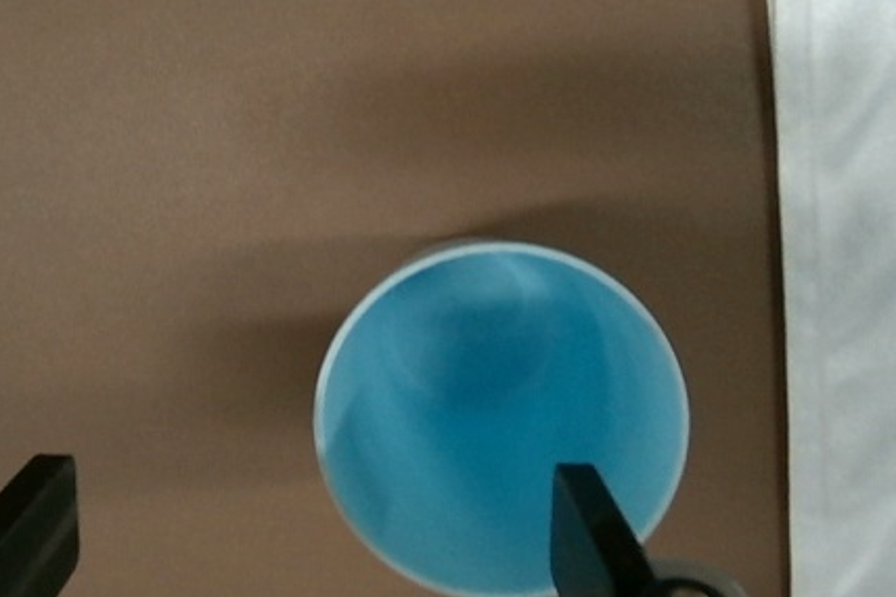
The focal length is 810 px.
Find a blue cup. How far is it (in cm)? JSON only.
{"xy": [497, 363], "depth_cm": 24.6}
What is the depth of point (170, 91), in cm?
24.6
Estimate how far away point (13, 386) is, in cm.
25.5
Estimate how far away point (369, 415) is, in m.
0.214
